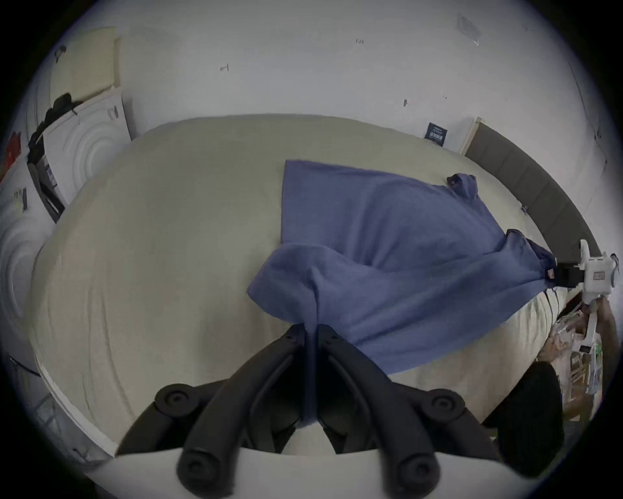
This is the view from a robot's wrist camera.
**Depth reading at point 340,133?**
0.562 m.

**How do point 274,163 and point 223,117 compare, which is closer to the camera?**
Point 274,163.

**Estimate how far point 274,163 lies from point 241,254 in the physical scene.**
0.230 m.

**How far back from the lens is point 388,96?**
0.723 m.

